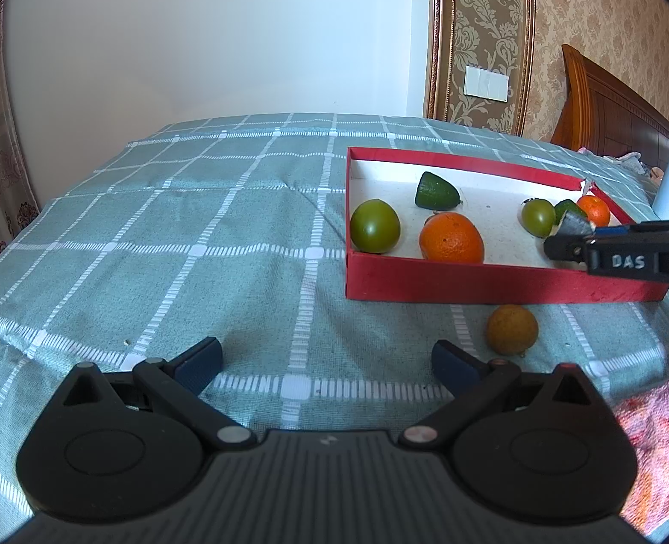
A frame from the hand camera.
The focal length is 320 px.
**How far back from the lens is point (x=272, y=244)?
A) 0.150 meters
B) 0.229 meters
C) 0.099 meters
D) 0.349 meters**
B) 0.229 meters

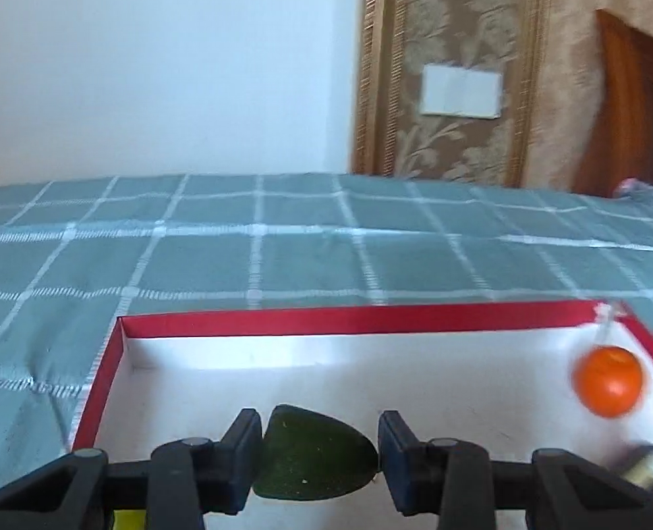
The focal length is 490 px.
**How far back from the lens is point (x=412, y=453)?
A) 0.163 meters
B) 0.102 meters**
B) 0.102 meters

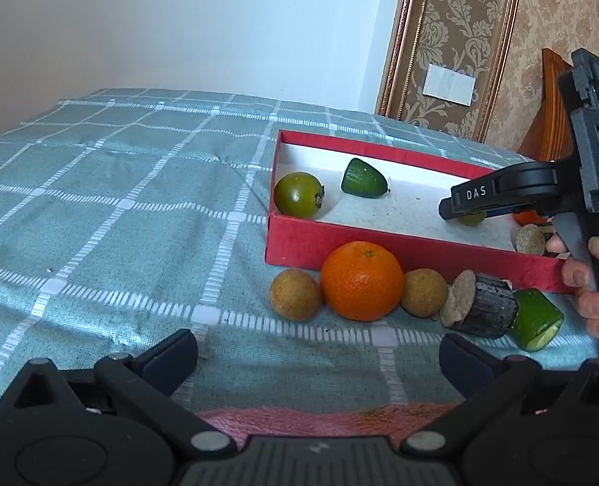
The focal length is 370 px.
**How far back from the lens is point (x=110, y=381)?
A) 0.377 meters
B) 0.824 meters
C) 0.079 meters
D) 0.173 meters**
C) 0.079 meters

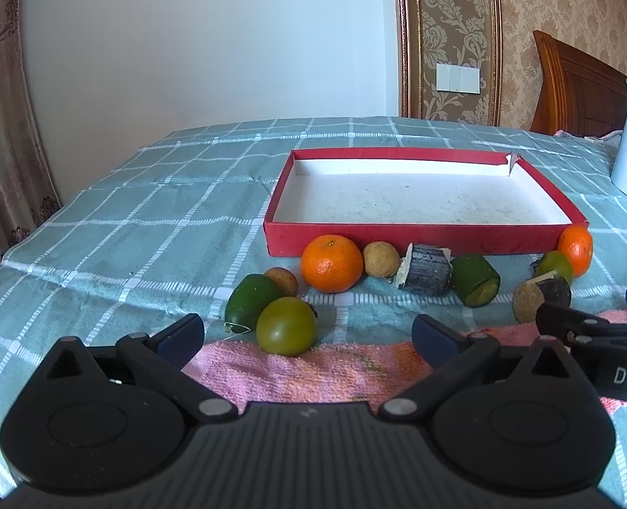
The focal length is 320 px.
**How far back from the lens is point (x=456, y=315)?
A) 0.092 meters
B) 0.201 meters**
B) 0.201 meters

